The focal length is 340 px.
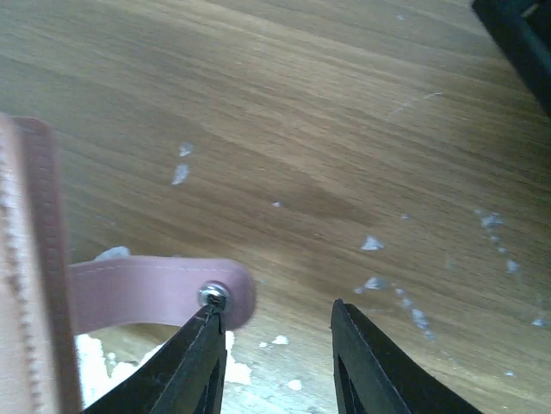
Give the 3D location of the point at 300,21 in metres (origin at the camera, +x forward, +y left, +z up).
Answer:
(0.141, -0.010, 0.079)

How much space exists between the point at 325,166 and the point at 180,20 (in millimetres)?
93

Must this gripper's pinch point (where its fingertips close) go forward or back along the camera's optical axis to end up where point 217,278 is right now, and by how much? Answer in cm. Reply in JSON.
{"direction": "forward", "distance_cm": 3.3}

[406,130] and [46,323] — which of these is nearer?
[46,323]

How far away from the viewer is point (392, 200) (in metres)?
0.131

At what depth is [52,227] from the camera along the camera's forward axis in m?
0.075

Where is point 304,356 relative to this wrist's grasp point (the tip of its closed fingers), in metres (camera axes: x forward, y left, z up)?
(0.037, -0.010, -0.026)

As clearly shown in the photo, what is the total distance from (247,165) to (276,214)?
0.024 meters

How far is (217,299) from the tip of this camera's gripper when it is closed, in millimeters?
38

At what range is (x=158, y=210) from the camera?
14.5 cm

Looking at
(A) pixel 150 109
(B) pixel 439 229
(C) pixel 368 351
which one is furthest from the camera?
(A) pixel 150 109

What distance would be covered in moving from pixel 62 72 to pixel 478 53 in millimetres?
181

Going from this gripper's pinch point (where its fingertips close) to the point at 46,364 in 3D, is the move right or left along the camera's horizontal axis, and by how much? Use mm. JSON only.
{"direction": "left", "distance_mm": 53}

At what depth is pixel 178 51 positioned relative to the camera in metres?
0.148

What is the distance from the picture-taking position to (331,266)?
0.133m

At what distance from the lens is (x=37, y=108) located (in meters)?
0.158

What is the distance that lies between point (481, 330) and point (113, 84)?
0.604ft

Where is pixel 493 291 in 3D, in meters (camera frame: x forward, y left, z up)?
(0.124, -0.081, -0.031)

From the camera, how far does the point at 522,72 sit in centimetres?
12.2

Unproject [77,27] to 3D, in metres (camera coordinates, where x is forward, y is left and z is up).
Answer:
(0.157, 0.094, 0.085)

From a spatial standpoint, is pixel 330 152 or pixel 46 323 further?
pixel 330 152

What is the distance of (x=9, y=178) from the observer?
0.216 ft

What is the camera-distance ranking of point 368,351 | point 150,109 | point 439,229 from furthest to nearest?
point 150,109, point 439,229, point 368,351

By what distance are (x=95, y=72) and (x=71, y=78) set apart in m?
0.013

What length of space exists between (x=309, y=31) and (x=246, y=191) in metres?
0.072

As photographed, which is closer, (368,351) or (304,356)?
(368,351)

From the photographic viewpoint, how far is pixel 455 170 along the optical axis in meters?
0.128
